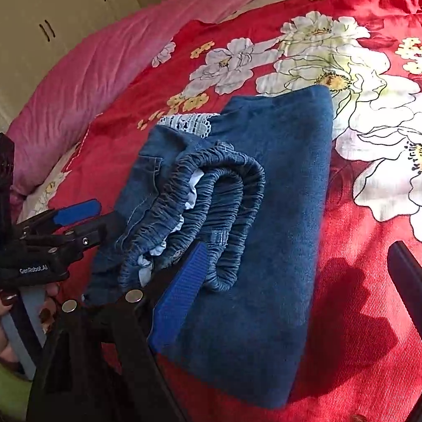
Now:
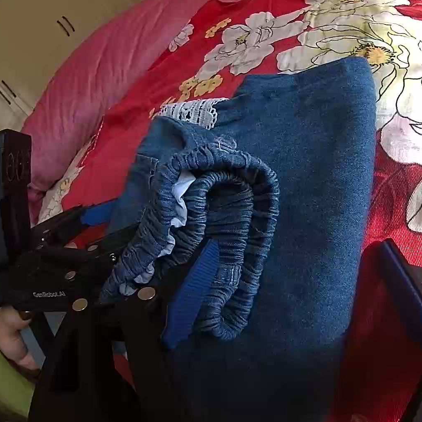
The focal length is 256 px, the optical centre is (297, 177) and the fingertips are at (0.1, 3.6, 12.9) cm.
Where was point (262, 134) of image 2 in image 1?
[247, 142]
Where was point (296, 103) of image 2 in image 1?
[274, 119]
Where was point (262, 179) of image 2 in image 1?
[254, 172]
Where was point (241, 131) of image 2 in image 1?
[230, 140]
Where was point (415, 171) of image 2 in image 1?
[359, 165]
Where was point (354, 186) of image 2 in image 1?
[316, 175]
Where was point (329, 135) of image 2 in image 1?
[298, 142]
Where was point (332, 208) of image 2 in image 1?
[300, 190]
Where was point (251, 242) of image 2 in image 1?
[239, 217]
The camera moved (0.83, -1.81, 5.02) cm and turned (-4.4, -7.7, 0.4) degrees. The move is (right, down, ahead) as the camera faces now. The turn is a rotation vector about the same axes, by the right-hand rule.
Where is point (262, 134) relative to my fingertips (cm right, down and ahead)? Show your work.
Match in image 1: (247, 142)
Lens distortion: small
Corrected for the turn = (247, 142) rotated by (4.4, 7.7, -0.4) degrees = (281, 123)
Parallax in x = 281 − 262 = 19 px
Pixels from centre = 281 − 297 = -16 px
Depth = (focal length × move right − pixels from centre × move ahead) / parallax = (256 × 0.83 − (-16) × 5.02) / 19 = (212.48 − (-80.32)) / 19 = 292.8 / 19 = 15.4 cm
Right of the camera = (x − centre x) × depth / focal length = (262 − 297) × 15.4 / 256 = -2.1 cm
Down from the camera = (y − centre y) × depth / focal length = (134 − 177) × 15.4 / 256 = -2.6 cm
From the fingertips = (right, down, depth) − fingertips = (-2.1, -2.6, 15.4) − (0.1, 3.6, 12.9) = (-2.2, -6.2, 2.5) cm
Between the fingers? no
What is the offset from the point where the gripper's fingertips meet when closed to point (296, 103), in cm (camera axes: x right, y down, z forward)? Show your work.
Match in image 1: (274, 119)
Lens distortion: too large to triangulate
Depth ≈ 15.4 cm
Right of the camera ≈ -0.1 cm
Down from the camera ≈ -4.6 cm
From the fingertips = (right, down, depth) − fingertips = (-0.1, -4.6, 15.4) − (0.1, 3.6, 12.9) = (-0.2, -8.2, 2.5) cm
Between the fingers? no
